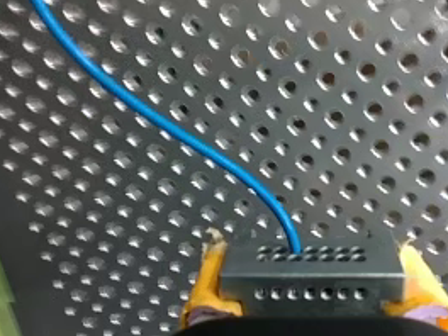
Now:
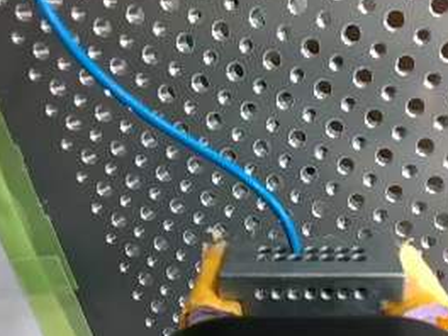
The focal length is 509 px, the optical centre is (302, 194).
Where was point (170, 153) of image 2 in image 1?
[112, 179]
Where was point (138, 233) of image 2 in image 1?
[76, 253]
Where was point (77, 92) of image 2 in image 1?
[22, 116]
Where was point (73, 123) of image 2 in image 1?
[17, 145]
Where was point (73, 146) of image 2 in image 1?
[15, 167]
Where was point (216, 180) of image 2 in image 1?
[155, 207]
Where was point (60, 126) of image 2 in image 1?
[3, 147]
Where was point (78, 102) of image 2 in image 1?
[23, 126]
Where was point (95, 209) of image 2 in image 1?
[35, 228]
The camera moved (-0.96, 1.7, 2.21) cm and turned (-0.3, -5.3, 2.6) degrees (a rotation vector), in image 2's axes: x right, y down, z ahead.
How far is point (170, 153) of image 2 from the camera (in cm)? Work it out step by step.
Same point in image 1: (112, 179)
Lens distortion: small
With the camera's turn undone = (112, 179) rotated by (0.3, 5.3, -2.6) degrees = (163, 184)
Parallax in y = 184 − 153 = 31 px
Pixels from centre = 184 − 194 = -10 px
Depth = (focal length × move down − pixels from centre × move ahead) / parallax = (509 × 1.7 − (-10) × 2.21) / 31 = (865.3 − (-22.1)) / 31 = 887.4 / 31 = 28.6 cm
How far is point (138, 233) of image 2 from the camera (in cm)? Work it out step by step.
Same point in image 1: (76, 253)
Lens distortion: small
With the camera's turn undone = (76, 253) rotated by (0.3, 5.3, -2.6) degrees = (133, 257)
Parallax in y = 257 − 233 = 24 px
Pixels from centre = 257 − 194 = 63 px
Depth = (focal length × move down − pixels from centre × move ahead) / parallax = (509 × 1.7 − 63 × 2.21) / 24 = (865.3 − 139.23) / 24 = 726.07 / 24 = 30.3 cm
